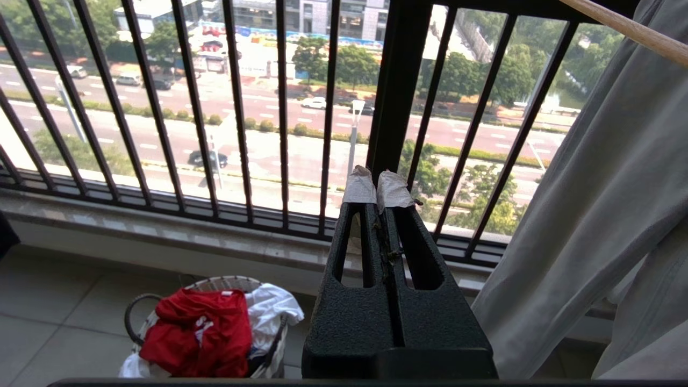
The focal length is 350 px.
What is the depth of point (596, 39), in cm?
75.5
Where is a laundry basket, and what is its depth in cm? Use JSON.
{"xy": [228, 282], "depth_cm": 105.2}
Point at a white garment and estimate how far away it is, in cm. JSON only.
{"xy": [271, 301], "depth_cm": 97.2}
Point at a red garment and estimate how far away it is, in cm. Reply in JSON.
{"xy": [206, 315], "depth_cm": 87.3}
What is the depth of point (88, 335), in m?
1.23
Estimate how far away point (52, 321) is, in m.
1.25
